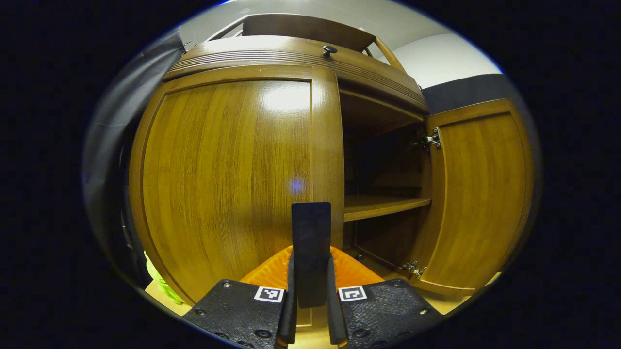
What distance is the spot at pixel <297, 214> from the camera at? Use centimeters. about 11.7cm
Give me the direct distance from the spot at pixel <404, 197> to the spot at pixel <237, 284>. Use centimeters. about 39.9cm
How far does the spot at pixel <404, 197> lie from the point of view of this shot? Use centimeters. about 34.1cm
